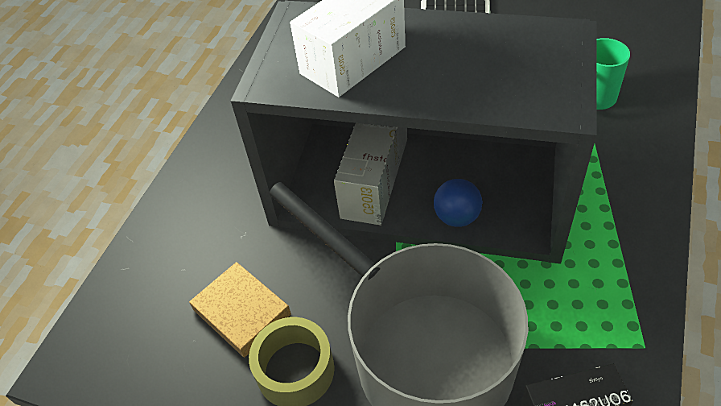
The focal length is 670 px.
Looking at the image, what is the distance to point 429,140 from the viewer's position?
1.054m

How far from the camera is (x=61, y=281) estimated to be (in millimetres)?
1843

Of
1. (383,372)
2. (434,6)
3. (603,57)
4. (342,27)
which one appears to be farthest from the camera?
(434,6)

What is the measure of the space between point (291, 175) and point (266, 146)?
131mm

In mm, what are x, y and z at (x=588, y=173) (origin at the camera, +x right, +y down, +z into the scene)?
(343, -44, 1008)

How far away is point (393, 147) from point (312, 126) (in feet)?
0.637

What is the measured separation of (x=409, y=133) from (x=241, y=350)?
0.434 meters

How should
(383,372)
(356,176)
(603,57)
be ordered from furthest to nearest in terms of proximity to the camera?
(603,57) → (356,176) → (383,372)

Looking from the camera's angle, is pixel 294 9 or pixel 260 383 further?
pixel 294 9

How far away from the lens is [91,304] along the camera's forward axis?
0.931 metres

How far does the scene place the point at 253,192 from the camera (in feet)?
3.402

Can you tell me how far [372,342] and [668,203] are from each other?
1.559 ft

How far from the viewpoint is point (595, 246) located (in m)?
0.926

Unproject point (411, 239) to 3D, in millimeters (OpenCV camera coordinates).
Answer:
(72, 52, 944)

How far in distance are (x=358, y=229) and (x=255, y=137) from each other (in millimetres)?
207

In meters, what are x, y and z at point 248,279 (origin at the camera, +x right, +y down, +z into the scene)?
(-0.152, 0.104, 0.908)

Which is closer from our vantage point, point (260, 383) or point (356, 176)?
point (260, 383)

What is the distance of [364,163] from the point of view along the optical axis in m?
0.919

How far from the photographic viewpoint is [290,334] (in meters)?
0.851

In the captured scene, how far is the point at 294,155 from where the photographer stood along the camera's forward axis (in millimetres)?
1019

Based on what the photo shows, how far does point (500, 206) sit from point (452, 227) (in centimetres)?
7.8

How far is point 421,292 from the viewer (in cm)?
88.6

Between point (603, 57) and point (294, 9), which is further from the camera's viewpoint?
point (603, 57)
